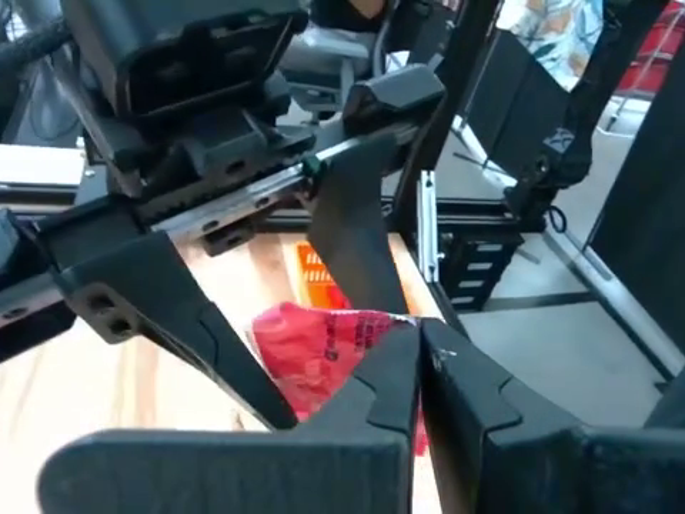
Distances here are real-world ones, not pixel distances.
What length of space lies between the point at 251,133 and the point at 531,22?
9.157ft

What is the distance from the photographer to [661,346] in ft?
6.19

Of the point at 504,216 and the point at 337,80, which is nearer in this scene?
the point at 504,216

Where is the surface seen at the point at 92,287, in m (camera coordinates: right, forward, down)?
(-0.067, 0.128, 0.008)

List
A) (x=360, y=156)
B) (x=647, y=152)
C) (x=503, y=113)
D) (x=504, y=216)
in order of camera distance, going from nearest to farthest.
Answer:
(x=360, y=156)
(x=504, y=216)
(x=647, y=152)
(x=503, y=113)

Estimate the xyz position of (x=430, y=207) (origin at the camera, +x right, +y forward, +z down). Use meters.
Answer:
(0.123, 0.640, -0.069)

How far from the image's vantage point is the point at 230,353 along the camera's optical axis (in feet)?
0.45

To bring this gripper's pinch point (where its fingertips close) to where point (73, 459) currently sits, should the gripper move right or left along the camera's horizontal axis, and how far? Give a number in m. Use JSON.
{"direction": "left", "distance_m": 0.039}

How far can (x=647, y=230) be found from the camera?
1.98 meters

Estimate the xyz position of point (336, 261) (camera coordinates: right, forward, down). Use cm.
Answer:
(-0.2, 17.9, 0.2)

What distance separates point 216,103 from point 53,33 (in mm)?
48

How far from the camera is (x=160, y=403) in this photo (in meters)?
0.43

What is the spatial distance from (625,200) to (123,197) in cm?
240.5

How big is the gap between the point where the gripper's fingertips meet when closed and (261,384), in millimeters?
56

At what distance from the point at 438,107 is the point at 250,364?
12.1cm

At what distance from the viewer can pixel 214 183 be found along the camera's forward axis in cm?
15.1

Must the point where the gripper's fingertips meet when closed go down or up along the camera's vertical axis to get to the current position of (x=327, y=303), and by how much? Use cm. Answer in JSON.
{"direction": "down", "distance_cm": 3.3}

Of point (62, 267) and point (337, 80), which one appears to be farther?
point (337, 80)

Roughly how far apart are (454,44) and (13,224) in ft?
1.66

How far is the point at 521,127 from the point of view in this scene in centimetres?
254.1

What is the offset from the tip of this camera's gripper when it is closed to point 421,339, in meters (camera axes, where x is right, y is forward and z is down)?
(-0.003, -0.018, -0.004)

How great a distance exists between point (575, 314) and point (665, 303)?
0.38m

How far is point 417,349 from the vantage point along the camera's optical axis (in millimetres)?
85

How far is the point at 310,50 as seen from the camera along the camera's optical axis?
5.701 ft

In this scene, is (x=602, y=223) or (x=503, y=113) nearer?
(x=602, y=223)

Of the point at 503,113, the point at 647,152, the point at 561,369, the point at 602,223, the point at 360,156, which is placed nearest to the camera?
the point at 360,156

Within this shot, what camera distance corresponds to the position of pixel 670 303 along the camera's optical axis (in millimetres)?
1894
